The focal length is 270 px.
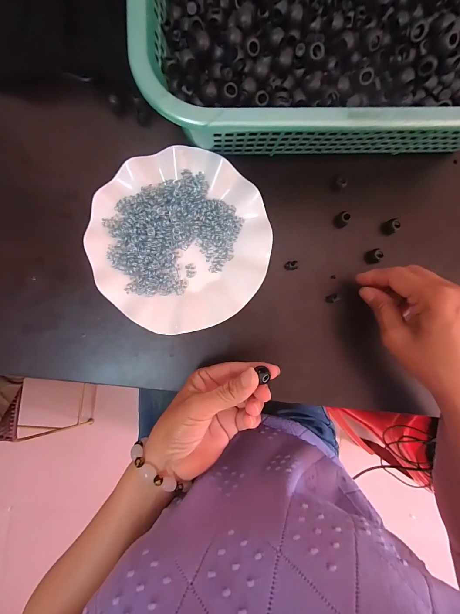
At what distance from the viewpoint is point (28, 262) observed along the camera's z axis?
299 mm

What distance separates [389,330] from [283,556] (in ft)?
0.631

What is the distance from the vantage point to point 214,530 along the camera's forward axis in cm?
19.2

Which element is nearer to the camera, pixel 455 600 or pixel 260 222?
pixel 455 600

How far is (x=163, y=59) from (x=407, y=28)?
20.1cm

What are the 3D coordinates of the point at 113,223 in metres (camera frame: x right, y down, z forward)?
(-0.121, -0.087, 0.283)

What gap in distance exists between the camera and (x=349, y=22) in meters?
0.224

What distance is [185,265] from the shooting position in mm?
298

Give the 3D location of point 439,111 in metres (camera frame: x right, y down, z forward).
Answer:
(0.166, -0.154, 0.215)

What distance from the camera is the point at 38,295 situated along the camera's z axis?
0.296 meters

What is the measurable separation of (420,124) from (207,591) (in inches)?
14.17

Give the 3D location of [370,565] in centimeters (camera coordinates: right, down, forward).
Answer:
(8.8, 16.2, 17.0)

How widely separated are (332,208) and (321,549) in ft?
1.010

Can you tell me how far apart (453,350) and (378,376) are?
4.87 inches

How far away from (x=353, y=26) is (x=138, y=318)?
316 millimetres

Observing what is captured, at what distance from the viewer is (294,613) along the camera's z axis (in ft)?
0.493

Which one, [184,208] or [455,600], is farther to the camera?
[184,208]

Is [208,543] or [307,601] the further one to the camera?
[208,543]

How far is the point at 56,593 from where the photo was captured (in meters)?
0.248

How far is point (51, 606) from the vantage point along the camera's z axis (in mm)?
245

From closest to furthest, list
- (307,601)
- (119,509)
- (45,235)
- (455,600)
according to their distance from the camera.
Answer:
(307,601) < (455,600) < (119,509) < (45,235)

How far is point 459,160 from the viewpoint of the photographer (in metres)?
0.318

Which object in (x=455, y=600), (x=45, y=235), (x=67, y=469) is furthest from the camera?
(x=67, y=469)
